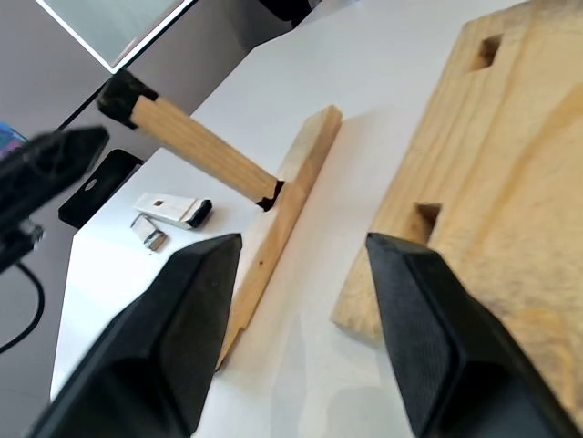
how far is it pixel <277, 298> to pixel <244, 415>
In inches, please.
~2.7 inches
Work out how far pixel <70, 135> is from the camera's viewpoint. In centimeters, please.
~14.5 centimeters
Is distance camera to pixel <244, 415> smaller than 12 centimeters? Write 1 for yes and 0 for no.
0
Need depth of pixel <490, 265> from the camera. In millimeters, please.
~103 millimeters
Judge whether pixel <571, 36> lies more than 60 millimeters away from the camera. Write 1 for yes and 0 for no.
1
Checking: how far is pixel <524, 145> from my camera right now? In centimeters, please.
~12.3 centimeters
